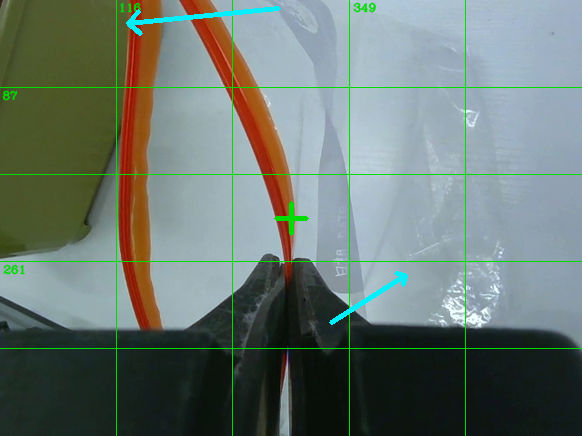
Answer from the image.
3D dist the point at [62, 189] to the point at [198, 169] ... 152 millimeters
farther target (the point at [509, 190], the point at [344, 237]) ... the point at [344, 237]
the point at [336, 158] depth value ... 354 millimeters
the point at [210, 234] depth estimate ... 416 millimeters
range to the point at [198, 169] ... 422 millimeters
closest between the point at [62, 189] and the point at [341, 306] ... the point at [341, 306]
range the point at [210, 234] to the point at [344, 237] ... 148 millimeters
